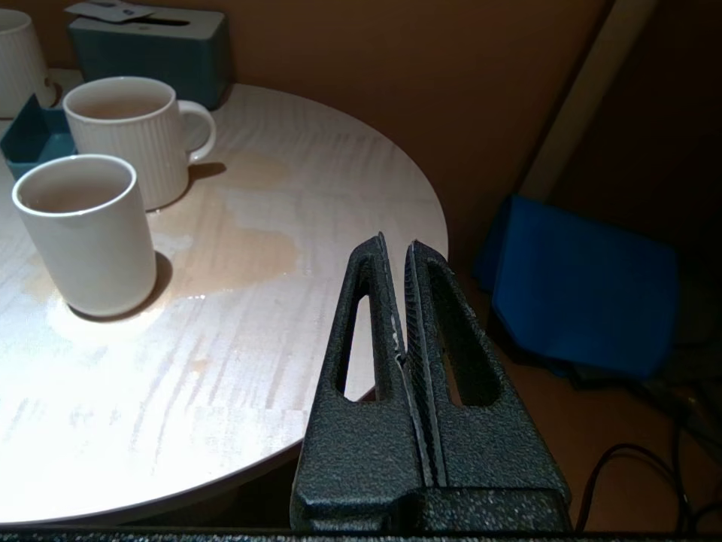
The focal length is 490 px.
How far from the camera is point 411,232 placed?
1.511 feet

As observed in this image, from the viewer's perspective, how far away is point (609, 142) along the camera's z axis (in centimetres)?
73.2

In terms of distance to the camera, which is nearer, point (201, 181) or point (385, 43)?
point (201, 181)

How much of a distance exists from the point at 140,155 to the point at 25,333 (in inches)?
6.76

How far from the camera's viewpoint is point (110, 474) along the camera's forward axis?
0.902ft

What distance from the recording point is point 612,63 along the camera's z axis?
0.67 meters

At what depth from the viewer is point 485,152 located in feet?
2.62

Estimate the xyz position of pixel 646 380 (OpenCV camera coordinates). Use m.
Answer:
(0.415, 0.159, 0.698)

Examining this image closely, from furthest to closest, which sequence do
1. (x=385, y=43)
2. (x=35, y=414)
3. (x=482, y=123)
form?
(x=482, y=123), (x=385, y=43), (x=35, y=414)

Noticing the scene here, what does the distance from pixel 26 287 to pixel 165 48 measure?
33.4 cm

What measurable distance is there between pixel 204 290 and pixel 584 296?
0.57 m

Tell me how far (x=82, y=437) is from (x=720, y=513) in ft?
2.33

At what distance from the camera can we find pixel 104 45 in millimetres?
568

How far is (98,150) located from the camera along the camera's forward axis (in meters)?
0.42

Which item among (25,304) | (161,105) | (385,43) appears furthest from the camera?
(385,43)

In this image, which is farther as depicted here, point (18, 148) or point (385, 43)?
point (385, 43)

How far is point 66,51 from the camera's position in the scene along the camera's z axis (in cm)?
66.8

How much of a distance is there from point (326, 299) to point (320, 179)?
0.600 ft

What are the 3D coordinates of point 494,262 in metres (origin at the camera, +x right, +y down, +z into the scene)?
(0.216, -0.014, 0.784)

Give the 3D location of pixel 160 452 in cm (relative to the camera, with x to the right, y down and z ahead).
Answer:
(-11.9, 10.8, 28.7)

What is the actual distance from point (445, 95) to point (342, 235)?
1.264 ft

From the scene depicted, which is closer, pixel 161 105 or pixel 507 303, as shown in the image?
pixel 161 105

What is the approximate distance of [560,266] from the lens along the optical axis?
2.396ft
